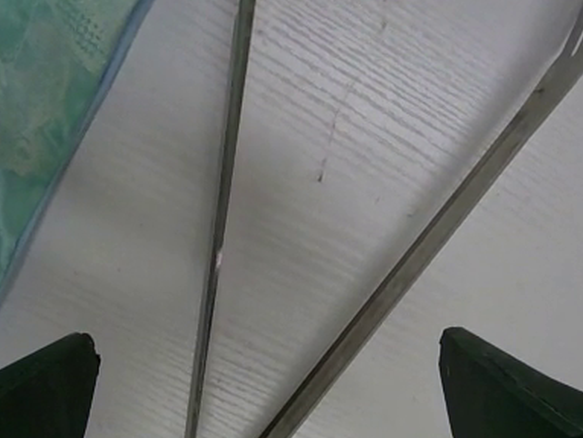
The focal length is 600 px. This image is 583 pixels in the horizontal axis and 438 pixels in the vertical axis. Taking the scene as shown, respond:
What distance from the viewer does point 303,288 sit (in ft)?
0.750

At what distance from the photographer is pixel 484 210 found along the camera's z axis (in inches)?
8.91

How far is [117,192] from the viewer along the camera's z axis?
0.220m

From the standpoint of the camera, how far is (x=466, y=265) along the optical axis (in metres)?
0.230

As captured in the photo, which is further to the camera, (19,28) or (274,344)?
(274,344)

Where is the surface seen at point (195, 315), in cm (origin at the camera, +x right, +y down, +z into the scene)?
(-3.7, 3.7, 22.9)

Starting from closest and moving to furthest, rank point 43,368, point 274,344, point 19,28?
point 43,368 < point 19,28 < point 274,344

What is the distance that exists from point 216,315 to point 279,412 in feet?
0.157

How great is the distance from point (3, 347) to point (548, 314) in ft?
0.697

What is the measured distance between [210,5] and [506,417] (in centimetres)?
16.6

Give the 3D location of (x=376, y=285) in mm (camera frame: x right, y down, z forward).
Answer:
(33, 25, 229)

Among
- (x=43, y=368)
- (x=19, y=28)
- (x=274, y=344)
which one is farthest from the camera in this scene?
(x=274, y=344)

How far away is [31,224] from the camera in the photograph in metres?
0.215

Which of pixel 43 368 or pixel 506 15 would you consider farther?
pixel 506 15

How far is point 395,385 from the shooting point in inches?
9.31

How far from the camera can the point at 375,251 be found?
0.746ft

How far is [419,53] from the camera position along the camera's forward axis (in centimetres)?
21.6

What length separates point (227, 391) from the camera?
0.234 meters

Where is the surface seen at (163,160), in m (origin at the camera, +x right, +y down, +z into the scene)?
(-0.046, -0.021, 0.219)

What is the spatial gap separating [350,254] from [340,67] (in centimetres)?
6.8

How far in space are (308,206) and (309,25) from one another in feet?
0.207

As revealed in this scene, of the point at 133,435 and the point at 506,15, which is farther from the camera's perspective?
the point at 133,435

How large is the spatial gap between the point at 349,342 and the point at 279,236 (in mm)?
50
